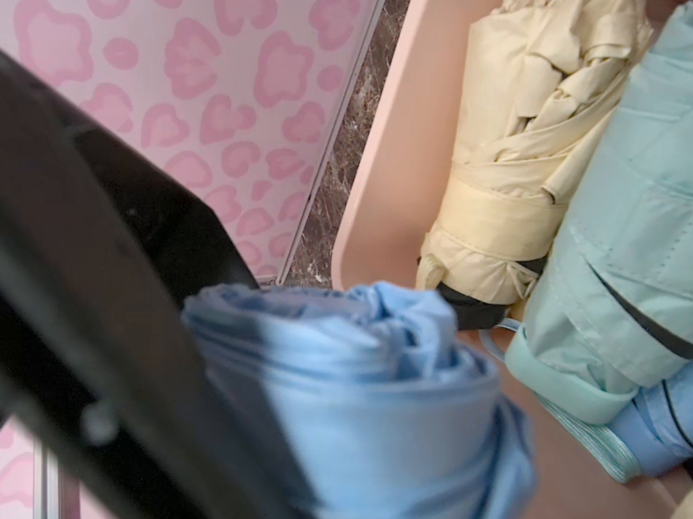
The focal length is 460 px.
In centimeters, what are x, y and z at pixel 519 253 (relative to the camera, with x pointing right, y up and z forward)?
(8.4, 0.1, 24.3)

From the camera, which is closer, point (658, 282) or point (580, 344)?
point (658, 282)

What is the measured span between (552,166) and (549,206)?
22mm

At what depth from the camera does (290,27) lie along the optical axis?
0.572 m

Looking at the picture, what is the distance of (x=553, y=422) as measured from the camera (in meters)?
0.258

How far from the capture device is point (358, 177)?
0.275 meters

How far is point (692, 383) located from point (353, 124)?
1.385ft

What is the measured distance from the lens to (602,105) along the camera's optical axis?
19.9 cm

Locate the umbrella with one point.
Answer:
[394, 435]

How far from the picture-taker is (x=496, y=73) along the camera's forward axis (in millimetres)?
217

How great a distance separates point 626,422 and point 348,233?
169 millimetres

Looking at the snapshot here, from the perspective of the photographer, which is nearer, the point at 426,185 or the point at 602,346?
the point at 602,346

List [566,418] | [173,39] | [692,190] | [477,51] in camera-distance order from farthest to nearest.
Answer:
[173,39] > [566,418] > [477,51] > [692,190]

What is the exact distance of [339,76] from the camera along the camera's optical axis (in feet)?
2.103

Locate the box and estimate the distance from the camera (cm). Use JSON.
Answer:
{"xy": [386, 111], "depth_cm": 25.2}

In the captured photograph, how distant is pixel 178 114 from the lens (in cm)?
58.2

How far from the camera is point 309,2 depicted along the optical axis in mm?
562

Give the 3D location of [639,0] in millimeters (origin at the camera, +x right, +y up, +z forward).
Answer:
(110, 91, 200)

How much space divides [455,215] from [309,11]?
420mm
